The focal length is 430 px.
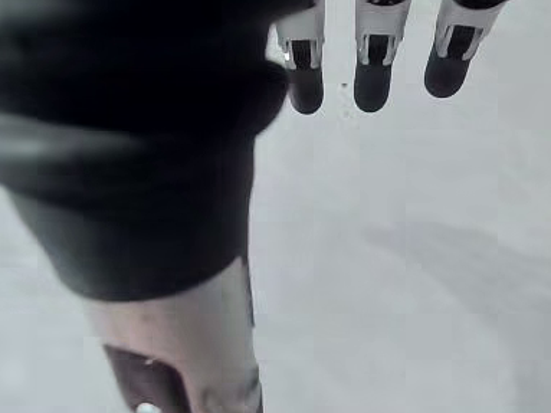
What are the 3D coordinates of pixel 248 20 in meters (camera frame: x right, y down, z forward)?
(-0.003, -0.024, 0.056)

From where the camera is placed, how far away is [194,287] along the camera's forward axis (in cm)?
6.6

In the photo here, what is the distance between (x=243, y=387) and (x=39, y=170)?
53 mm

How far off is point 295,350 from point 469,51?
15.8 cm

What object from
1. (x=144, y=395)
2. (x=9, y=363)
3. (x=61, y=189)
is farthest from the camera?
(x=9, y=363)

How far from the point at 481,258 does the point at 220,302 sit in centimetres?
25.0

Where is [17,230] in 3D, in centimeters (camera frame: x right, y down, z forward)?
(-12.5, 1.2, 22.0)

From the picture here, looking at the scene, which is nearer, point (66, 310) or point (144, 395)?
point (144, 395)

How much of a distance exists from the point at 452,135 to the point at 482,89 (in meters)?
0.071

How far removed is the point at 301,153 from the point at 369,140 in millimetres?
54

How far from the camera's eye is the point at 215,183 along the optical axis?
0.201ft

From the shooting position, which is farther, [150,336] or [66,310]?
[66,310]

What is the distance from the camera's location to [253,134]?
0.066 metres

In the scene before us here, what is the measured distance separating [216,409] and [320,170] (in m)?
0.213

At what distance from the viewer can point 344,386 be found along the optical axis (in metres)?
0.217

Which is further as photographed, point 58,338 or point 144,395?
point 58,338

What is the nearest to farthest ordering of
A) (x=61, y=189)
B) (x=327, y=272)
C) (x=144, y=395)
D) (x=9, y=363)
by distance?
1. (x=61, y=189)
2. (x=144, y=395)
3. (x=9, y=363)
4. (x=327, y=272)

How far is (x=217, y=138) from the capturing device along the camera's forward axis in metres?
0.058

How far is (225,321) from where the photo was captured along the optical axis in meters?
0.073

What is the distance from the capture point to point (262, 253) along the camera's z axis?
0.243 meters

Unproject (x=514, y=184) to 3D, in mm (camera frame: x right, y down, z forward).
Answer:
(178, -16, 315)

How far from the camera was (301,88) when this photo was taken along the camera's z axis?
0.167m

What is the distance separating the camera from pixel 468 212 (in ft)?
0.958
